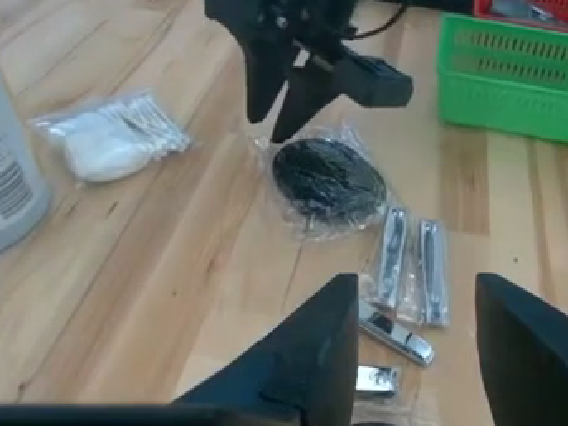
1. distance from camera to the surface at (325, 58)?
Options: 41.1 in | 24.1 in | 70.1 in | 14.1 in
14.1 in
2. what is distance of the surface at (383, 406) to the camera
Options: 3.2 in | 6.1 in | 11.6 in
11.6 in
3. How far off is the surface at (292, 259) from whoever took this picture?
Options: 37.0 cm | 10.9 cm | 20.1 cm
37.0 cm
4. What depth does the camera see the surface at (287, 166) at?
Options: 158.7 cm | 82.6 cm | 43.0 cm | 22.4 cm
43.0 cm
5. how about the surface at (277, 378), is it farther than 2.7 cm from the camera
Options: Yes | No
Yes
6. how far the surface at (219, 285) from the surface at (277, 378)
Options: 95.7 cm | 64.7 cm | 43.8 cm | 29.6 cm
29.6 cm
